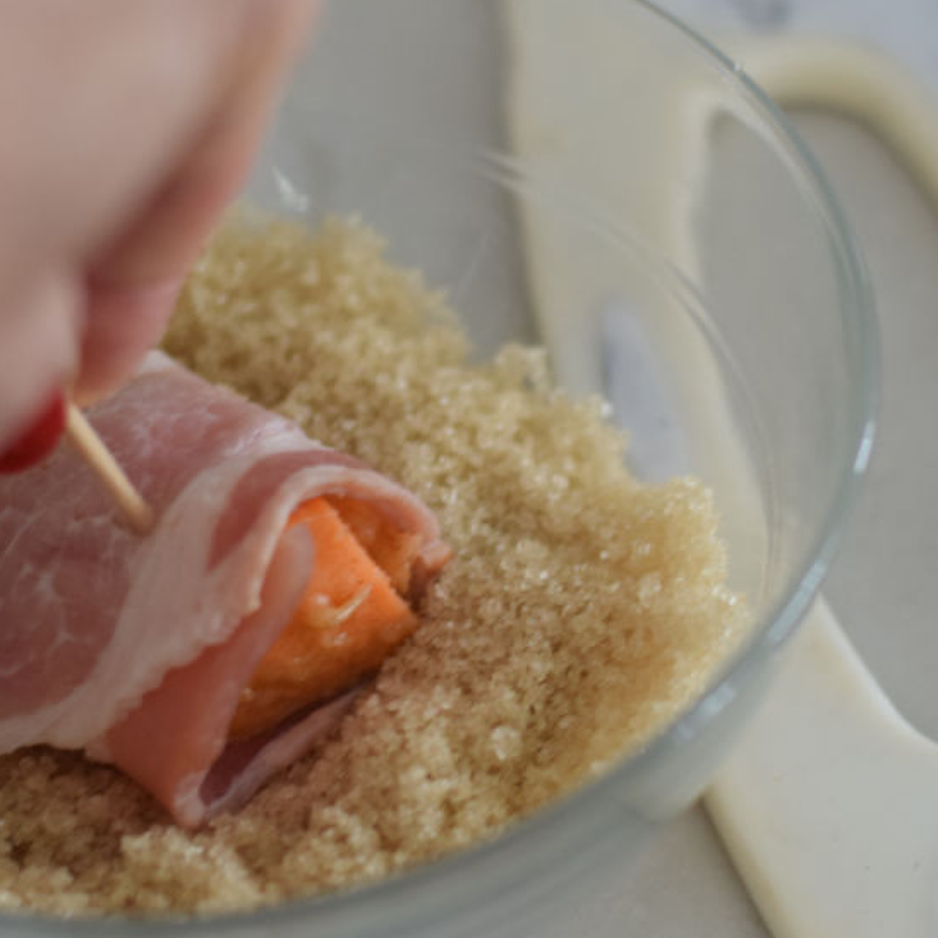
Please give distance of the wooden toothpick near (108, 472) from the surface at (328, 769). Round it.
Answer:
4 centimeters
what is distance between the orange sweet potato piece near (331, 619) and the surface at (505, 582)
Round it.
Answer:
2 centimeters
12 centimeters: is the pink raw meat near (124, 597) farther than that from the camera? Write 1 for yes and 0 for no.
Answer:
1
Compute the depth of the surface at (69, 834) in camera coordinates. Round it.
Answer:
28 centimeters
In this image, is the wooden toothpick over 10 centimeters away from the camera? Write 1 for yes and 0 for no.
Answer:
1
What distance separates the surface at (647, 93) from the camera? Round it.
Answer:
34 centimeters
